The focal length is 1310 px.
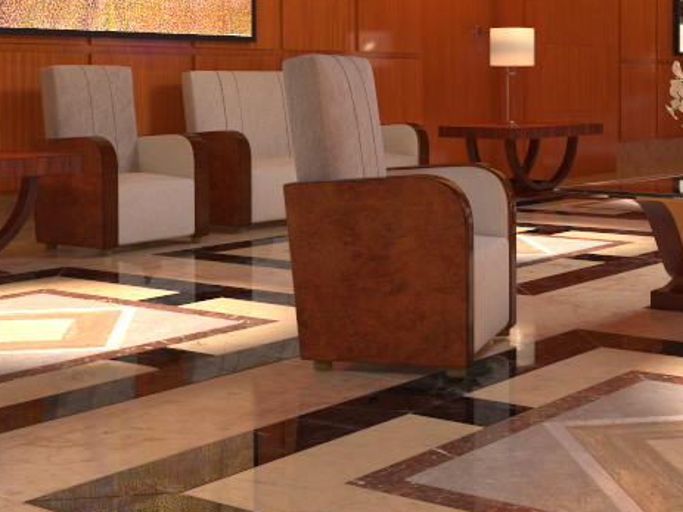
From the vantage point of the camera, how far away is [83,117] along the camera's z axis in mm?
7063

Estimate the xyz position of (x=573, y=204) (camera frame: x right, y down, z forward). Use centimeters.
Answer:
(163, -36, 915)

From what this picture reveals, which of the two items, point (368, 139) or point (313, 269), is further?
point (368, 139)

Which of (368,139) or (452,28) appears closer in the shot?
(368,139)

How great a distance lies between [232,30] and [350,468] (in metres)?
5.73

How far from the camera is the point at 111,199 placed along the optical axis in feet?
22.0

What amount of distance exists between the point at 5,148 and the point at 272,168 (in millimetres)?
1489

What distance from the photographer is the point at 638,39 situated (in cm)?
1271

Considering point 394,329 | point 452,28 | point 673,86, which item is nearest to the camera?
point 394,329

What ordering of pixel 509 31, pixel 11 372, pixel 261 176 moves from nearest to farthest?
pixel 11 372 → pixel 261 176 → pixel 509 31

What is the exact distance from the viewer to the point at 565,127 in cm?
971

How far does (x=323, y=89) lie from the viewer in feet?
13.2

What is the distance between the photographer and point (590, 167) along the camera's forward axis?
1186 centimetres

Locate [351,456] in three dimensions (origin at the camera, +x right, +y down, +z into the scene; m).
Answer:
(0.03, 0.47, 3.16)

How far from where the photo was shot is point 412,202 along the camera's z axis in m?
3.84

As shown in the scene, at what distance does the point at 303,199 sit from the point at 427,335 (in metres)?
0.55

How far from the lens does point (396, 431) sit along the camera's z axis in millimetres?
3364

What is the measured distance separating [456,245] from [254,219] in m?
3.98

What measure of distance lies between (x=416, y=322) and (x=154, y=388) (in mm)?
773

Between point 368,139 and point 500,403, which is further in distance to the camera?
point 368,139

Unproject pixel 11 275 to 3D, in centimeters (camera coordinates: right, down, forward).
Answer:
(-149, 7, 618)

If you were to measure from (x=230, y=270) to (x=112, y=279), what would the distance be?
1.77 ft

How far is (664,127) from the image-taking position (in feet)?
43.6
